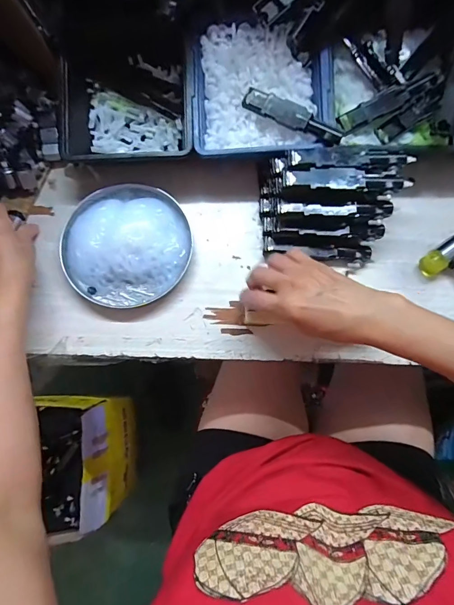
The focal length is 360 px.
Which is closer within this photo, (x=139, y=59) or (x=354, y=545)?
(x=354, y=545)

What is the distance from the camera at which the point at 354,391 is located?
0.572m

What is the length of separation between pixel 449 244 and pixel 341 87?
21.5 cm

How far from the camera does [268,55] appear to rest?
398mm

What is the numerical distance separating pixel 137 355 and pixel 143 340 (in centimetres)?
1.7

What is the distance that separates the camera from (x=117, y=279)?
403mm

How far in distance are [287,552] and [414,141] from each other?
1.370 feet

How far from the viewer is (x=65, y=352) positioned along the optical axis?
389 millimetres

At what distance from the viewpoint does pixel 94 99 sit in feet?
1.408

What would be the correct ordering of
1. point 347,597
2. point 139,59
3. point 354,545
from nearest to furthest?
point 347,597 → point 354,545 → point 139,59

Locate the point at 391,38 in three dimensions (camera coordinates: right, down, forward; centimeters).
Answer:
(17.9, -28.8, 38.8)

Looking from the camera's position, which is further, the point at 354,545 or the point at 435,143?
the point at 435,143

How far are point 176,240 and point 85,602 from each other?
2.850 feet

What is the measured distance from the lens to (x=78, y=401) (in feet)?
2.330

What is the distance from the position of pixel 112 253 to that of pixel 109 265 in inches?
0.61

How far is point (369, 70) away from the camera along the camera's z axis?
399 mm

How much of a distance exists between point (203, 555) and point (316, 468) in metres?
0.176

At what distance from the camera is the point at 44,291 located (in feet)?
1.334

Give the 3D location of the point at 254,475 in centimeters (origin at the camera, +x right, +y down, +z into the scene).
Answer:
(2.9, 18.1, 37.1)

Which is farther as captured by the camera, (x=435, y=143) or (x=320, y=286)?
(x=435, y=143)

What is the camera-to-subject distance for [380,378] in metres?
0.554

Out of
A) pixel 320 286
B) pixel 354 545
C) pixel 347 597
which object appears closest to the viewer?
pixel 347 597

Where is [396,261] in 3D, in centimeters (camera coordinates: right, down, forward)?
(19.6, -4.7, 41.3)
